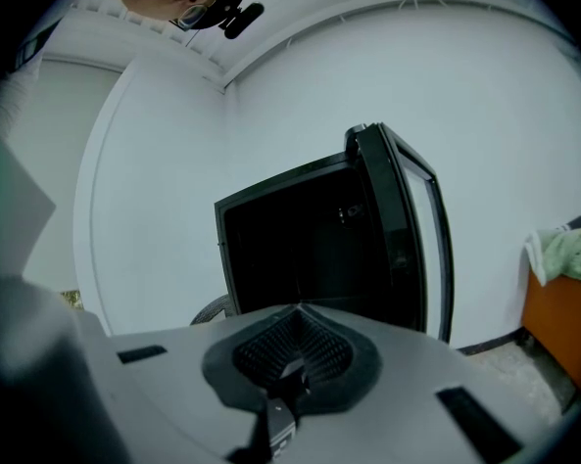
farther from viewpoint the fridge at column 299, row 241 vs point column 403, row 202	fridge at column 299, row 241
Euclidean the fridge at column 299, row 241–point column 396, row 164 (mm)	457
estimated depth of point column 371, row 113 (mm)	629
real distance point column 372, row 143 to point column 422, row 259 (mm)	162
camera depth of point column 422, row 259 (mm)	137
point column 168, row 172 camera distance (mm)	761
